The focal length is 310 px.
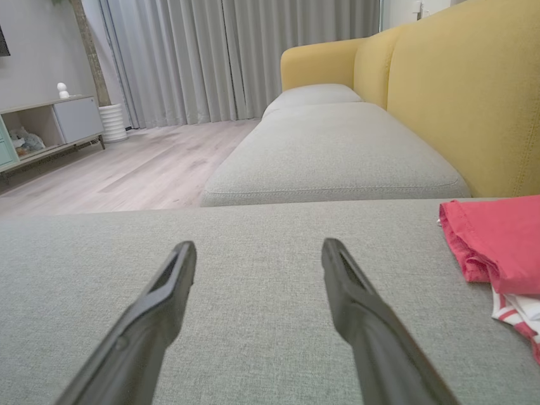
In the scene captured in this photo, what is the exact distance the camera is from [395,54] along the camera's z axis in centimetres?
136.7

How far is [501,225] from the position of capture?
27.8 cm

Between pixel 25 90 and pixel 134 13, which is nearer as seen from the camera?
pixel 25 90

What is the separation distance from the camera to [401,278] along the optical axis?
0.880ft

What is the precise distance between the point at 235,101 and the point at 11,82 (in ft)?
6.880

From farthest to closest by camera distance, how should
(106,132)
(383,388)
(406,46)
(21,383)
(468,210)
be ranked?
1. (106,132)
2. (406,46)
3. (468,210)
4. (21,383)
5. (383,388)

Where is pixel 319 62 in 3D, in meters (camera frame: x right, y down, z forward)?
(0.389, -1.118, 2.593)

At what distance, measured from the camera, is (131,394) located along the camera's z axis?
58 millimetres

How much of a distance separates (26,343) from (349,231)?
32.0 centimetres

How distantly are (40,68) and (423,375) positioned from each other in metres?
3.443

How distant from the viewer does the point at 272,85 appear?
11.638ft

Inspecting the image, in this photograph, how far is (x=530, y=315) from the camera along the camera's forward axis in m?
0.205

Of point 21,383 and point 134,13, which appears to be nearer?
point 21,383

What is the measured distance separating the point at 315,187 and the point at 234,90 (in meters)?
3.291

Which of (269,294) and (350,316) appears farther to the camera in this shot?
(269,294)

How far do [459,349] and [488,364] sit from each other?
1.7cm

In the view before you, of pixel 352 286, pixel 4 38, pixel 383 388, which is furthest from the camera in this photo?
pixel 4 38

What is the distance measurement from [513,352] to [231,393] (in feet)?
0.599

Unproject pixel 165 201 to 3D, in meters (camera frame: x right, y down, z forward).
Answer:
(-0.519, -0.006, 1.532)

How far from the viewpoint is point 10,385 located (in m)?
0.201

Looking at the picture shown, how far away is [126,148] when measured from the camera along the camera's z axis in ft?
9.357

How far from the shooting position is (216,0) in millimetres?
3294

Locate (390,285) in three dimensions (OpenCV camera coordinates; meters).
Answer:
(0.100, 0.070, 0.261)
